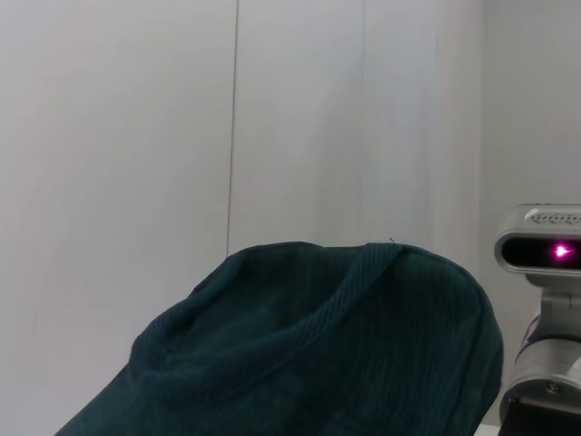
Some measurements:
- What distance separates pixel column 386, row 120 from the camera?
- 1.082 m
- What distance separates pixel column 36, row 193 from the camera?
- 0.490 m
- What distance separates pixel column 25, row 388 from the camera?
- 0.479 m
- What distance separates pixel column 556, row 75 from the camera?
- 1.505 m
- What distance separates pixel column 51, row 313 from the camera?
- 0.499 m
